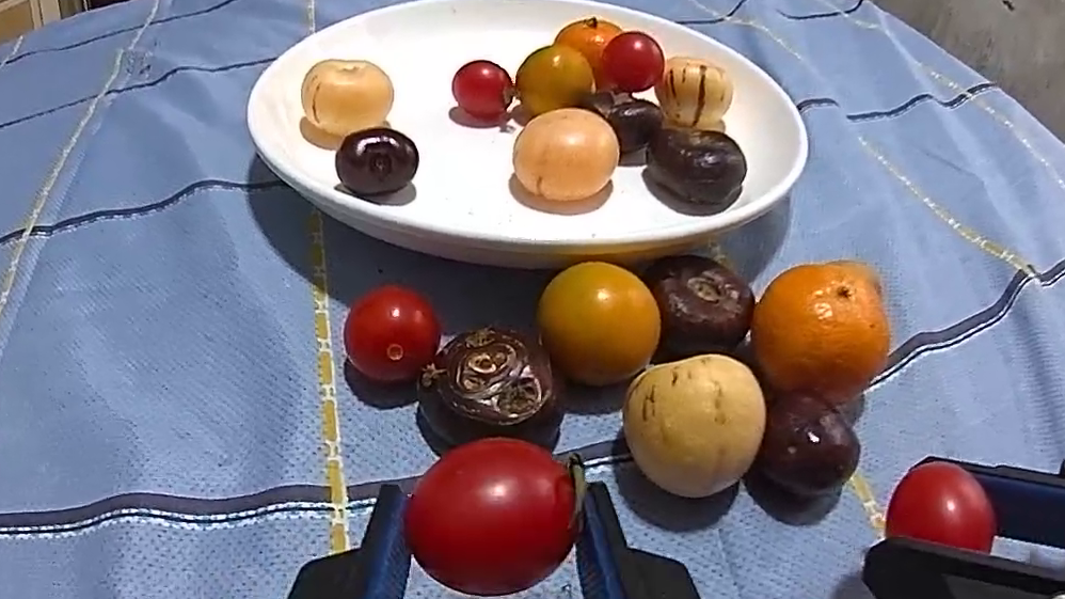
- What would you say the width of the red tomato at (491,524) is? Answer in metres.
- Just about 0.030 metres.
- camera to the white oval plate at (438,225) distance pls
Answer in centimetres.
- 20.0 centimetres, roughly.
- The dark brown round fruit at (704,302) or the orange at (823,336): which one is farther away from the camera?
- The dark brown round fruit.
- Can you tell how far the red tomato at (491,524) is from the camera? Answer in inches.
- 4.3 inches, roughly.
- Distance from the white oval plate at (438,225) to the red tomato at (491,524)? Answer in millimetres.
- 115 millimetres
